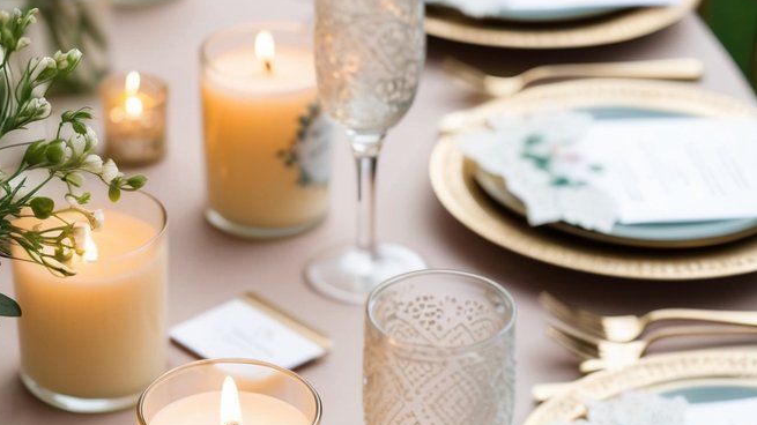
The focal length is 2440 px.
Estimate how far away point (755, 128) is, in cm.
136.6
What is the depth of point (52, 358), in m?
1.164
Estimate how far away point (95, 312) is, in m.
1.148
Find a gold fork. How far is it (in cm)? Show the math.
Position in the image: (568, 71)
Endpoints: (450, 76), (703, 68)
Apparent size = sqrt((703 - 450)^2 + (76 - 68)^2) = 253 px
Real size ≈ 15.2 cm
Distance from the camera = focal length * real size / apparent size = 2440 * 15.2 / 253 = 146.6 cm
